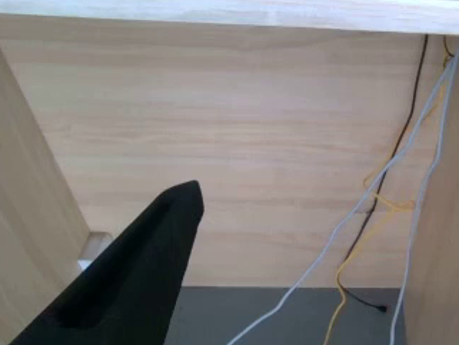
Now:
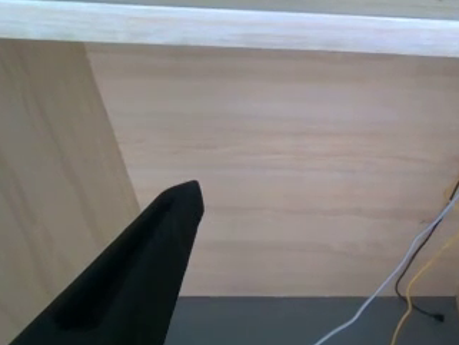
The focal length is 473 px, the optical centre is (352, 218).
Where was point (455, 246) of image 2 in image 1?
[392, 238]
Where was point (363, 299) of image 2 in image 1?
[307, 290]
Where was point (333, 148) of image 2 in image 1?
[255, 136]
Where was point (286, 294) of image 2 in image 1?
[231, 283]
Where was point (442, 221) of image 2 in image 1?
[374, 211]
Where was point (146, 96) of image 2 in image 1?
[63, 83]
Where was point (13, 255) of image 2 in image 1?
out of view
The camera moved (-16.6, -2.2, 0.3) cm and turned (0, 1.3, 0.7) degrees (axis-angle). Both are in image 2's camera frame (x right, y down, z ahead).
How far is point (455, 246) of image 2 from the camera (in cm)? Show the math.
Same point in image 1: (392, 238)
Lens distortion: small
Corrected for the turn = (392, 238) rotated by (0, -1.3, -0.7) degrees = (381, 238)
Disparity in x = 381 − 455 = -74 px
Pixels from centre = 381 − 352 = 29 px
Depth = (focal length × move right − pixels from centre × move ahead) / disparity = (473 × (-16.6) − 29 × 0.3) / (-74) = (-7851.8 − 8.7) / (-74) = -7860.5 / (-74) = 106.2 cm
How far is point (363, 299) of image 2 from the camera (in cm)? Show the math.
Same point in image 1: (307, 290)
Lens distortion: small
Corrected for the turn = (307, 290) rotated by (0, -1.3, -0.7) degrees = (297, 291)
Disparity in x = 297 − 363 = -66 px
Pixels from centre = 297 − 352 = -55 px
Depth = (focal length × move right − pixels from centre × move ahead) / disparity = (473 × (-16.6) − (-55) × 0.3) / (-66) = (-7851.8 − (-16.5)) / (-66) = -7835.3 / (-66) = 118.7 cm
